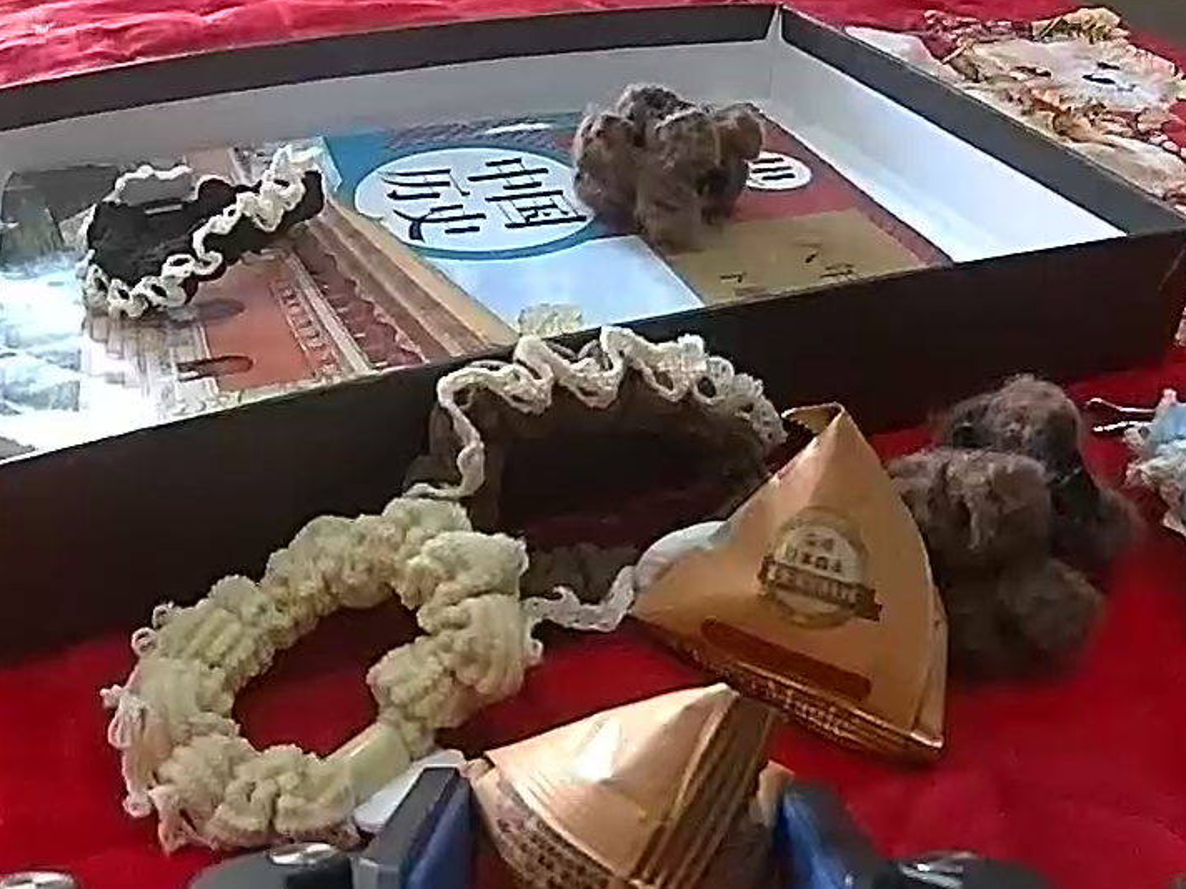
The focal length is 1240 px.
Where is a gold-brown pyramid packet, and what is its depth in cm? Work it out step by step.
Pixel: (817, 606)
Opposite edges: (737, 512), (943, 689)
Span in the image = √((943 - 737)² + (689 - 512)²) = 272 px
True span ≈ 4.6 cm
Depth = focal length × true span / span in the image = 1240 × 4.6 / 272 = 21.0 cm
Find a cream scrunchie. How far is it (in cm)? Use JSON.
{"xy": [224, 794], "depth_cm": 17.6}
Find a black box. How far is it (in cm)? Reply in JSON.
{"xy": [30, 553], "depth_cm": 19.6}
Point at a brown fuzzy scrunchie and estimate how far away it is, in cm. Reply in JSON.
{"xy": [1020, 531], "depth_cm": 20.8}
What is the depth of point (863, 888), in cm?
10.6
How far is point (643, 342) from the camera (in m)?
0.223
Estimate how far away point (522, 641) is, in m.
0.195
